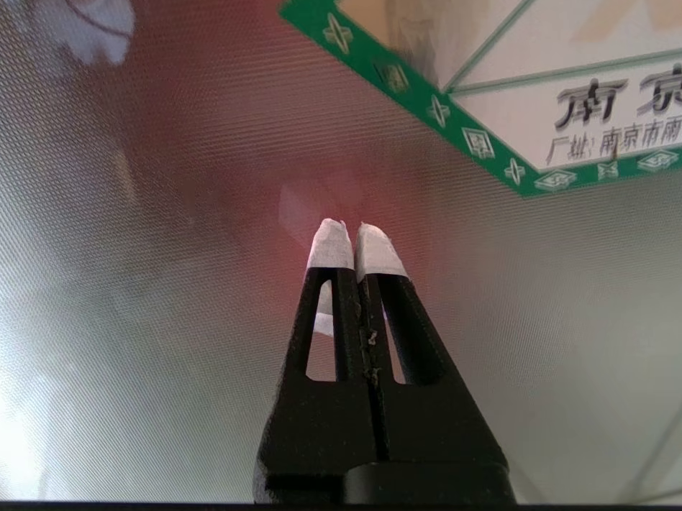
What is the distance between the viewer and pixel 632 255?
28.3 centimetres

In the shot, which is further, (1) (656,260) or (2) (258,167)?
(1) (656,260)

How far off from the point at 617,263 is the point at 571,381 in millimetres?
94

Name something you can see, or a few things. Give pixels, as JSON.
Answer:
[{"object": "sticker", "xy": [605, 83]}]

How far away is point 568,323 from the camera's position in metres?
0.306

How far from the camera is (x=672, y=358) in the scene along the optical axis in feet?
1.063

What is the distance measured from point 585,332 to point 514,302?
6.0 centimetres

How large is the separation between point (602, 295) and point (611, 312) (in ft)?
0.059

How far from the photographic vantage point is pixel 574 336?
314 millimetres

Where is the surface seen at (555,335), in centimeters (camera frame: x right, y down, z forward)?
(13.9, 5.2, 31.1)

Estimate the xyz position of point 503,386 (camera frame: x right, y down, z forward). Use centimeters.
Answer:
(10.9, 8.8, 32.1)

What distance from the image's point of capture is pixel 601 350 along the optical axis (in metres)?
0.322

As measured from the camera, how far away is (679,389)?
13.22 inches

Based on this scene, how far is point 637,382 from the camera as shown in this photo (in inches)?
13.23

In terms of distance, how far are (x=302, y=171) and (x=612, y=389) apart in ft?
0.911

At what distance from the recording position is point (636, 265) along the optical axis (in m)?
0.287
